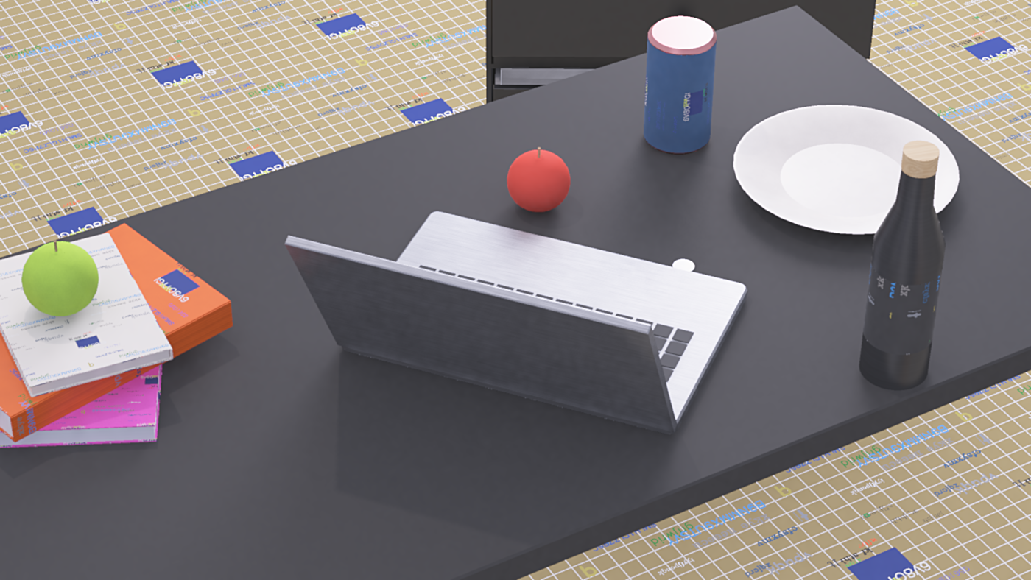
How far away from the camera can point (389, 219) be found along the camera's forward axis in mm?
2333

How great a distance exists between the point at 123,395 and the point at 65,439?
0.206 ft

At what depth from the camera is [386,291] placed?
202.1cm

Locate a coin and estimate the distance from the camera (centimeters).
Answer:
[684, 265], 227.6 centimeters

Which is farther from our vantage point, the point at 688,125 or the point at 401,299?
the point at 688,125

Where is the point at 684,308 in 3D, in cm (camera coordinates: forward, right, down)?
(221.0, 15.1, 1.6)

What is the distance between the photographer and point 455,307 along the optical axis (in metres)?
2.001

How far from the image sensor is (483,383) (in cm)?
213.6

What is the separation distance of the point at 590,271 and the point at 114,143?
6.507 feet

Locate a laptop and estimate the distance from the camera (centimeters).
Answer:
(526,326), 198.6 centimeters

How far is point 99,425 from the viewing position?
2.071 metres

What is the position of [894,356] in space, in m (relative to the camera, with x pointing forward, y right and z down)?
(2.117, 0.324, 0.057)

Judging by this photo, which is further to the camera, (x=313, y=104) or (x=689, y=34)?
(x=313, y=104)

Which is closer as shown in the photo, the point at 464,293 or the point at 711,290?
the point at 464,293

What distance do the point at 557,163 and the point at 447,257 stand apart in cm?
14.6

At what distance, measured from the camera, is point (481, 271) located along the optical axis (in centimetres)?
225.0

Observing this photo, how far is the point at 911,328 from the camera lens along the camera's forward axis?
2098mm

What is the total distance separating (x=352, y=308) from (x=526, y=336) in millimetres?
167

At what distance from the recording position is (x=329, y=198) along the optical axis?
2.360 meters
